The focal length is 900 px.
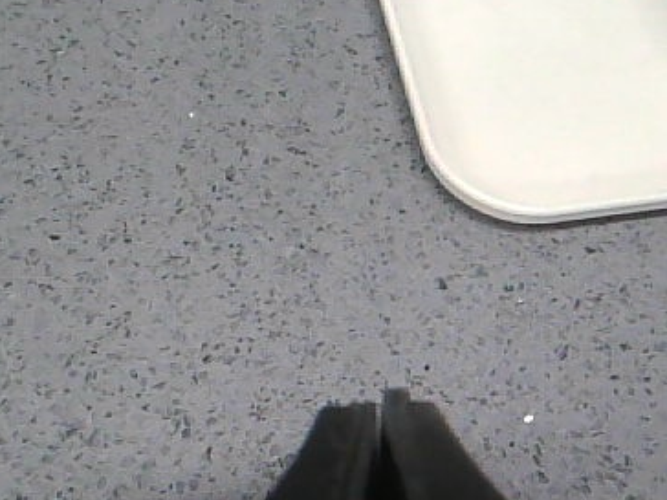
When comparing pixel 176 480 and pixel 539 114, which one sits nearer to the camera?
pixel 176 480

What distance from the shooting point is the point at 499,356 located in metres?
0.258

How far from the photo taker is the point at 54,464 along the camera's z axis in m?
0.234

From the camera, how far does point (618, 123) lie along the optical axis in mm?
304

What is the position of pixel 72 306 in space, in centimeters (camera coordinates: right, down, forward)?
(-7.3, 1.6, 25.7)

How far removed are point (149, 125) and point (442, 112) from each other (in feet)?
0.316

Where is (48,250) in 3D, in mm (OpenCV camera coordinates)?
(-83, 0, 266)

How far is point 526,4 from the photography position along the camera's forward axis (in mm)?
331

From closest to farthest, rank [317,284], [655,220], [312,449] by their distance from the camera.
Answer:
[312,449] → [317,284] → [655,220]

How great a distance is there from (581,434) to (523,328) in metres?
0.035

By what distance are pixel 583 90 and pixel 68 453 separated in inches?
8.03

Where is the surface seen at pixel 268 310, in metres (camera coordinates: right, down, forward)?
(-0.019, 0.017, 0.260)

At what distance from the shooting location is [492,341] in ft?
0.853

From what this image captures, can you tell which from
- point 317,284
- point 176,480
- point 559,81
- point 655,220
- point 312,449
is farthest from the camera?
point 559,81

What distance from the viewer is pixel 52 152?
0.284 meters

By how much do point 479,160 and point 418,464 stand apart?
0.671ft

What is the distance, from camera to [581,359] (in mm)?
259

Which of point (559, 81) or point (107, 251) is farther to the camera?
point (559, 81)

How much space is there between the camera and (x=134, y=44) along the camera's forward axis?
1.017ft

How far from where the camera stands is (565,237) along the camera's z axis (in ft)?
0.922

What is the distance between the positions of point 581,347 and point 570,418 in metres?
0.023

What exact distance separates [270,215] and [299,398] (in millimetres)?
61
